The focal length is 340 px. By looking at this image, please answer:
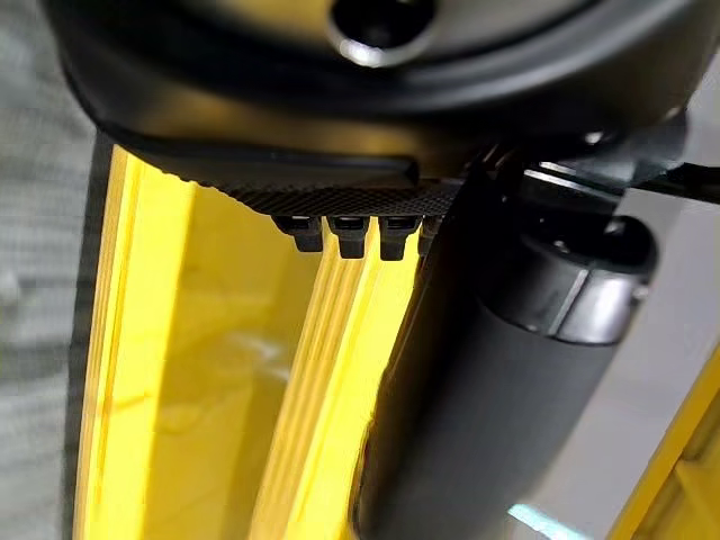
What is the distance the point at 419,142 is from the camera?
5.0cm

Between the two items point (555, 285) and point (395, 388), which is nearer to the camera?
point (555, 285)

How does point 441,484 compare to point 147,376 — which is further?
point 147,376

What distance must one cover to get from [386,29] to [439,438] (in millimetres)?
64

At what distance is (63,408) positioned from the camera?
645mm

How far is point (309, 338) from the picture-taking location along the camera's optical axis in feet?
0.906

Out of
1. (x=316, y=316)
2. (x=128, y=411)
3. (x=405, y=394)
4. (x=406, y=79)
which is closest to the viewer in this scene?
(x=406, y=79)

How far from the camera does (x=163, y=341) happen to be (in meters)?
0.507

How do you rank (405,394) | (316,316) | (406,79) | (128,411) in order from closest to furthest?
1. (406,79)
2. (405,394)
3. (316,316)
4. (128,411)

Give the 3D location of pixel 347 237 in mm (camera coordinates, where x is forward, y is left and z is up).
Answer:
(152, 13, 20)

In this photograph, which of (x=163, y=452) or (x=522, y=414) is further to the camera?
(x=163, y=452)

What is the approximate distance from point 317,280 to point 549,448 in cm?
22.4

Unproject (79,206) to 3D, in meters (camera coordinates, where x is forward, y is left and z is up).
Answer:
(0.561, 0.490, 0.125)

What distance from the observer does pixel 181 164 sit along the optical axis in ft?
0.193

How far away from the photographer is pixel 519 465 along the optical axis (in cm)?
6.1

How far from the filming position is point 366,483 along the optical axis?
3.31 inches

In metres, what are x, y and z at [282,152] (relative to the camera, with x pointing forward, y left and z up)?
(0.053, 0.015, 0.020)

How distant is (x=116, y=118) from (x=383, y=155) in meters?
0.039

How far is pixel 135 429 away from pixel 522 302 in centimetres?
65.5

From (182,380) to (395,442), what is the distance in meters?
0.542

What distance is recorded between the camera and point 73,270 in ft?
1.922

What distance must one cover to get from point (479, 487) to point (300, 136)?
0.225 feet

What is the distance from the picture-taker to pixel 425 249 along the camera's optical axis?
13.2 cm
